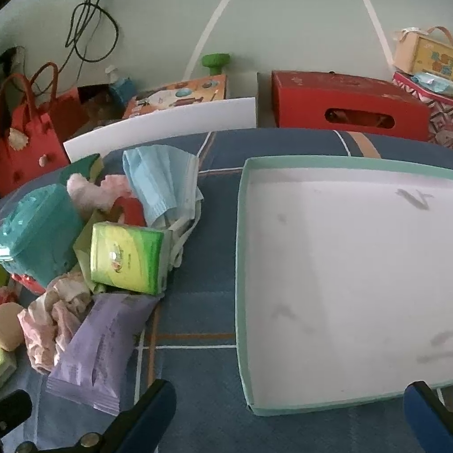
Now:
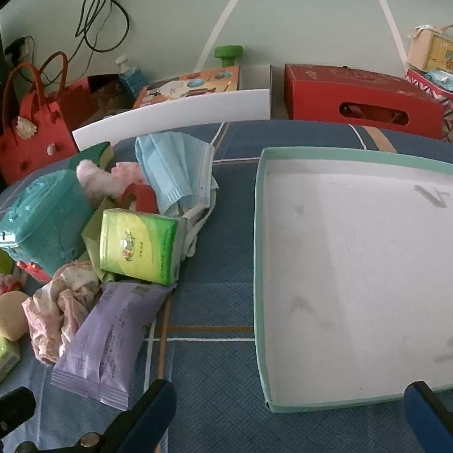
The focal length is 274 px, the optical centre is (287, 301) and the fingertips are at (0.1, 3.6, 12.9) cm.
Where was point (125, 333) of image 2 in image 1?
[115, 342]
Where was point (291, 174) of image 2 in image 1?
[274, 183]
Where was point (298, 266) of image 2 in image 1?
[281, 273]
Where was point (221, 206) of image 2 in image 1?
[206, 216]
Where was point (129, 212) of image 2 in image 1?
[117, 225]
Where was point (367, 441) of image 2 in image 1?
[350, 441]
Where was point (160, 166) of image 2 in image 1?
[146, 179]
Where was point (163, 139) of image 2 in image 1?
[149, 152]
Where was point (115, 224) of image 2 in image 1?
[104, 237]
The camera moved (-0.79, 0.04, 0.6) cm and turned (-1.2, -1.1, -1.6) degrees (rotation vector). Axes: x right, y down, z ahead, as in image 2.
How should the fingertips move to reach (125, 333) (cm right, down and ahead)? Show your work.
Match in image 1: (115, 342)
Lens distortion: too large to triangulate
Depth by eye ≈ 13.5 cm
Right of the camera ≈ -9.2 cm
Down from the camera ≈ 1.8 cm
From the fingertips = (right, down, depth) - fingertips = (-9.2, 1.8, 13.5) - (0.1, 3.6, 12.9) = (-9.3, -1.8, 0.6) cm
Between the fingers? no
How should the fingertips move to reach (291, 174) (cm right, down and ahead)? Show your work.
Match in image 1: (274, 183)
Lens distortion: too large to triangulate
Depth by eye ≈ 25.7 cm
Right of the camera ≈ 0.4 cm
Down from the camera ≈ -12.9 cm
From the fingertips = (right, down, depth) - fingertips = (0.4, -12.9, 25.7) - (0.1, 3.6, 12.9) = (0.3, -16.5, 12.8) cm
Between the fingers? no
